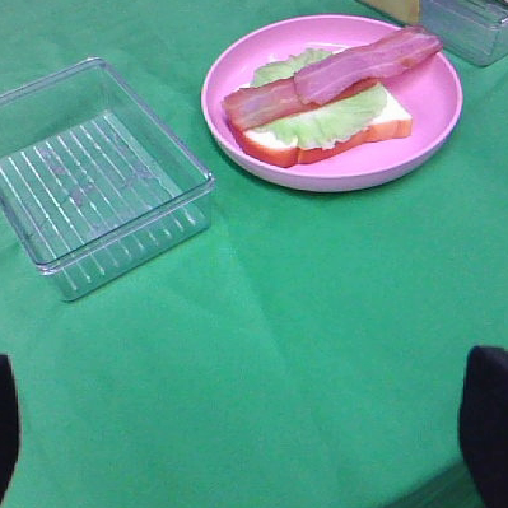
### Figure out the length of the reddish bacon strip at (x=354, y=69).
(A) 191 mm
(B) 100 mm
(A)

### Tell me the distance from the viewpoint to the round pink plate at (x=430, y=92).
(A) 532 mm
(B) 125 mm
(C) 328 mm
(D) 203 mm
(A)

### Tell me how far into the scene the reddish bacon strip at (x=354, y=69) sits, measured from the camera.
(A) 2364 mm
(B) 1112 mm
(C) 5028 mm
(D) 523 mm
(D)

